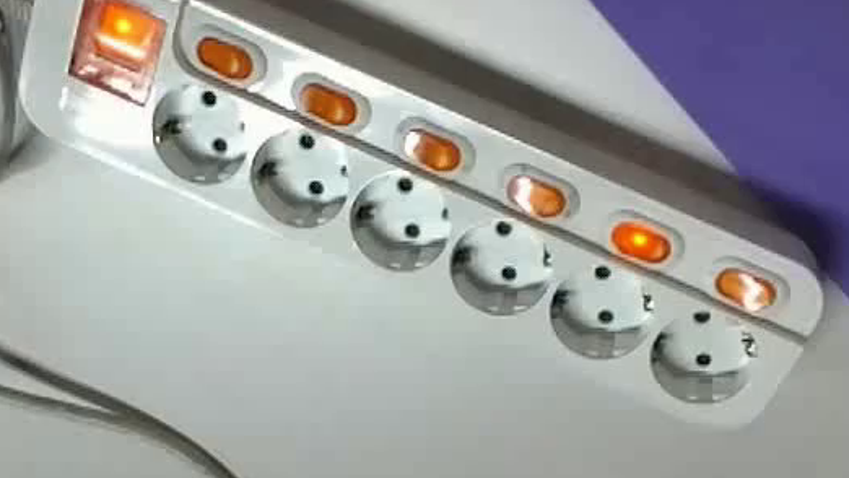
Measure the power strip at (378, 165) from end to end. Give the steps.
True size ≈ 31.5 cm
Edges: (35, 7), (797, 358)
Size in the image = √((797 − 35)² + (358 − 7)²) = 839 px
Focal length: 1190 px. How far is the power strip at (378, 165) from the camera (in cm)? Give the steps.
Distance = focal length × true size / size in the image = 1190 × 31.5 / 839 = 44.7 cm
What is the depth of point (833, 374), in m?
0.489
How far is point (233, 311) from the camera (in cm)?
54.0
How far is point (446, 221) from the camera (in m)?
0.467
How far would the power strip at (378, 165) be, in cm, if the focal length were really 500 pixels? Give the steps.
Distance = focal length × true size / size in the image = 500 × 31.5 / 839 = 18.8 cm
